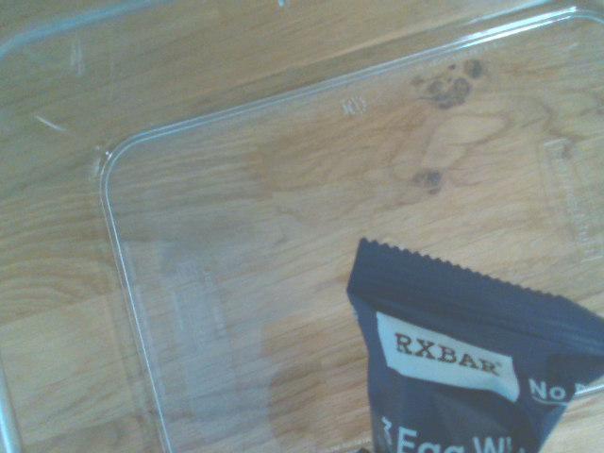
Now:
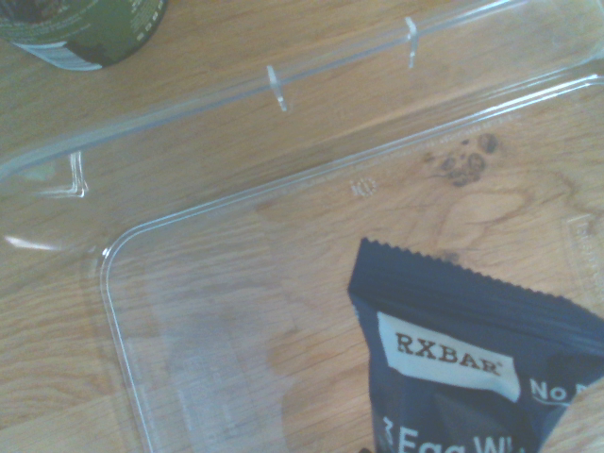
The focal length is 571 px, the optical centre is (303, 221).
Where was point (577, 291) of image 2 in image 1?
[549, 210]
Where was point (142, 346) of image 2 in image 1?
[138, 250]
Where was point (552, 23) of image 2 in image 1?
out of view
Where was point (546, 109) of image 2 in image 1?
[530, 38]
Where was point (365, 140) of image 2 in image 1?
[358, 61]
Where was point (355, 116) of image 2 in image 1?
[349, 38]
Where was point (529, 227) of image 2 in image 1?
[509, 149]
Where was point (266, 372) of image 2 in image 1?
[255, 277]
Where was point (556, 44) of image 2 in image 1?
out of view
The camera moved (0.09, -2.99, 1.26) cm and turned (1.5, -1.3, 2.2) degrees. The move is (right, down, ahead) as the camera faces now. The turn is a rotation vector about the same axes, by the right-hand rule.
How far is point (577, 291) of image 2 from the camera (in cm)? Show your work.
Match in image 1: (549, 210)
Lens distortion: small
Without the rotation = (549, 210) rotated by (-1.5, 1.3, -2.2) degrees = (564, 215)
Disparity in y = 215 - 291 = -76 px
Pixels from centre = 215 - 221 = -6 px
Depth = (focal length × move down - pixels from centre × move ahead) / disparity = (571 × (-2.99) - (-6) × 1.26) / (-76) = (-1707.29 - (-7.56)) / (-76) = -1699.73 / (-76) = 22.4 cm
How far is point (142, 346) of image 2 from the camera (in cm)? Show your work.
Match in image 1: (138, 250)
Lens distortion: small
Without the rotation = (138, 250) rotated by (-1.5, 1.3, -2.2) degrees = (153, 271)
Disparity in y = 271 - 346 = -75 px
Pixels from centre = 271 - 221 = 50 px
Depth = (focal length × move down - pixels from centre × move ahead) / disparity = (571 × (-2.99) - 50 × 1.26) / (-75) = (-1707.29 - 63) / (-75) = -1770.29 / (-75) = 23.6 cm
